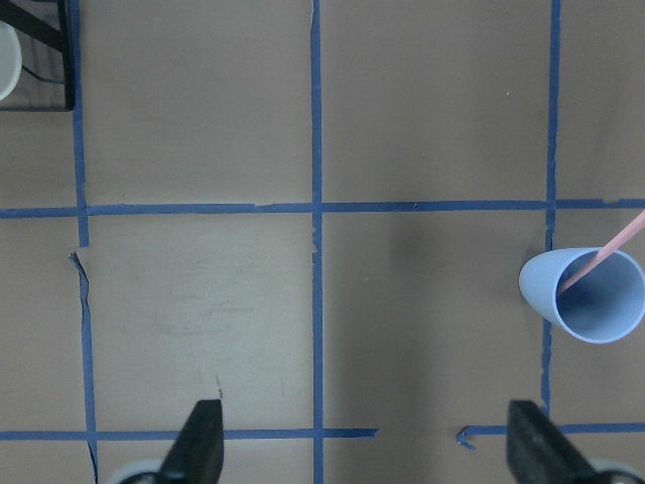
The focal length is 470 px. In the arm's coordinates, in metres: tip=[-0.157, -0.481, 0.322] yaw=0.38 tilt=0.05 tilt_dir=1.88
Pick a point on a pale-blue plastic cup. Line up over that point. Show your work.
Pale-blue plastic cup: at (601, 308)
Where the gripper would land: (336, 281)
Gap right in the image ≈ 0.241 m
Gap up in the image ≈ -0.021 m
Image right, in the arm's axes = (cos(yaw), sin(yaw)) = (cos(0.38), sin(0.38)) = (0.929, 0.371)
Image up, in the arm's axes = (-sin(yaw), cos(yaw)) = (-0.371, 0.929)
Move = gap right × image right + gap up × image up = 0.241 × (0.929, 0.371) + (-0.021) × (-0.371, 0.929) = (0.232, 0.070) m
Target = tip + move = (-0.157, -0.481) + (0.232, 0.070) = (0.075, -0.411) m
Length of the move = √(0.232² + 0.070²) = 0.242 m
Lined up to begin with (within 0.02 m)? 0.242 ≥ 0.02, so no
